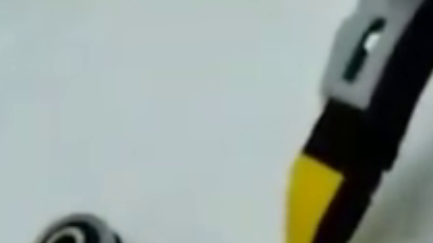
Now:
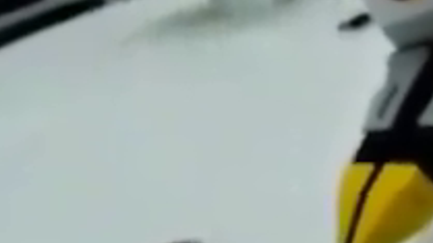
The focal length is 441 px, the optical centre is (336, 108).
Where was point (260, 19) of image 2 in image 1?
out of view
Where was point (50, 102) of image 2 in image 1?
out of view
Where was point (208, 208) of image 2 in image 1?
[122, 157]
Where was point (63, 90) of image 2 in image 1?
out of view
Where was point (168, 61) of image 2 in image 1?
out of view
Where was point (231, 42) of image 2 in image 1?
out of view
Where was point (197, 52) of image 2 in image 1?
out of view
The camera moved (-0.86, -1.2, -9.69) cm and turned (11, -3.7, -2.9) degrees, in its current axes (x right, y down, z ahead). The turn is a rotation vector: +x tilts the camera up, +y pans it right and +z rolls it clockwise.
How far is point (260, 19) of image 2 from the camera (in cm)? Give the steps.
Match in image 1: out of view, so can't triangulate
Depth by eye ≈ 84.5 cm
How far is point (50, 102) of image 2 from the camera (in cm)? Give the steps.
Match in image 1: out of view, so can't triangulate
Depth by eye ≈ 52.2 cm
